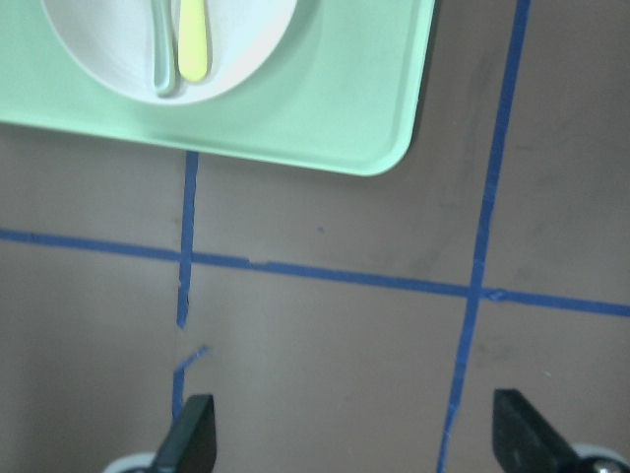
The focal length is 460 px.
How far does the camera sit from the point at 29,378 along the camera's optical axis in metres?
0.420

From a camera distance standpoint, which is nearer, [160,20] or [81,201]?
[160,20]

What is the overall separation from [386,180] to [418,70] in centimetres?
8.6

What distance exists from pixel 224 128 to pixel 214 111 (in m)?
0.016

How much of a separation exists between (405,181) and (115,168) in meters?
0.239

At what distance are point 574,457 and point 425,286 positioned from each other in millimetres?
271

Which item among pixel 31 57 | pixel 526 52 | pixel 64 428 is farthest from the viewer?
pixel 64 428

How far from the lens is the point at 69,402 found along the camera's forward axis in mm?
421

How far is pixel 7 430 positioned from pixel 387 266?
0.390 metres

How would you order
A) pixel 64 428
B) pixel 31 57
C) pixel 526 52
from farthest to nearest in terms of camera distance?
1. pixel 64 428
2. pixel 31 57
3. pixel 526 52

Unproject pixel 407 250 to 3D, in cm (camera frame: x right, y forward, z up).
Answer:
(7.5, 37.6, -1.0)

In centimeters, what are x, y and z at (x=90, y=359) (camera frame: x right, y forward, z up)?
(-20.4, 41.2, -10.9)

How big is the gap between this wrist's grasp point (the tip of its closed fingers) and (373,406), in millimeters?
259

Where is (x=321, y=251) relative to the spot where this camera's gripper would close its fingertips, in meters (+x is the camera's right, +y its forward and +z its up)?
(-0.008, 0.220, 0.047)

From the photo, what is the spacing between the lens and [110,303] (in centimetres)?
40.2

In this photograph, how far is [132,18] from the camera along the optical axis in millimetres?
353

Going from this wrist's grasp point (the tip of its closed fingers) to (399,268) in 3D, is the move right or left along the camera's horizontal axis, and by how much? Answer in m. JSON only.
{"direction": "right", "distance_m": 0.057}

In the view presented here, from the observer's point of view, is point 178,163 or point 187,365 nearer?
point 178,163

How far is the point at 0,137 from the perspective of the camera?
0.383 m

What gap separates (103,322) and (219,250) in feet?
0.412

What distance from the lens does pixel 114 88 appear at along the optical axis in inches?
13.44

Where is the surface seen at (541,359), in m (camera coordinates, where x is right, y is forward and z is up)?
(0.190, 0.383, -0.102)

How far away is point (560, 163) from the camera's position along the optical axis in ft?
1.166

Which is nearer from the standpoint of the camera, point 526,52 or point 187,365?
point 526,52

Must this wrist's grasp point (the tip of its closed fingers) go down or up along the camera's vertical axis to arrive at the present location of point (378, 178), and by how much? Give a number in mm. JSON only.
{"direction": "up", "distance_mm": 105}

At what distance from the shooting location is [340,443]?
409mm

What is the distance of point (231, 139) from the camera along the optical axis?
14.44 inches
